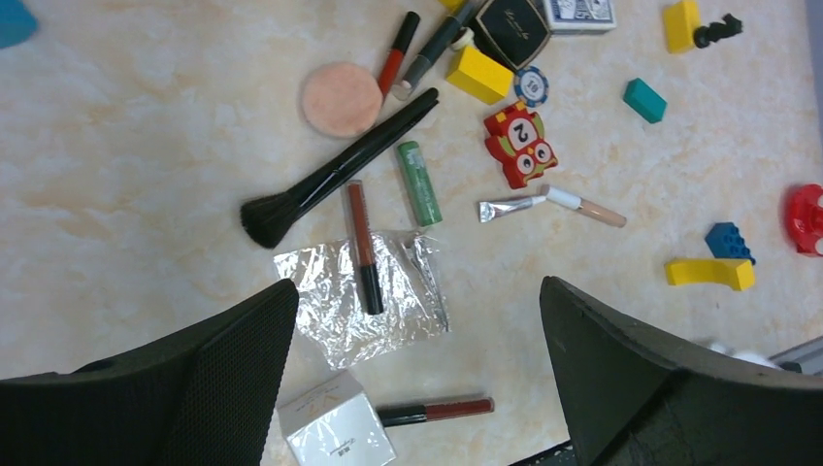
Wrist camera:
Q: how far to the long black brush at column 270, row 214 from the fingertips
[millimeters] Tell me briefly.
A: The long black brush at column 270, row 214 lies roughly 177 mm from the fingertips.
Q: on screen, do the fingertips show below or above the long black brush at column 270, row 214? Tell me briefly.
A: The fingertips appear below the long black brush at column 270, row 214 in the 2D image.
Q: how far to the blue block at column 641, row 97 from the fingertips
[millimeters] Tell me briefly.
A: The blue block at column 641, row 97 lies roughly 418 mm from the fingertips.
